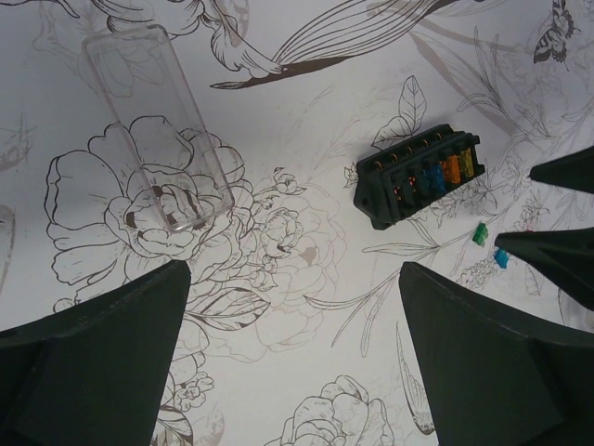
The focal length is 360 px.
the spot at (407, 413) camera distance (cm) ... 31.2
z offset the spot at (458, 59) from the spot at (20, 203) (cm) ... 13.0
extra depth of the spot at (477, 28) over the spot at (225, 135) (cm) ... 9.4
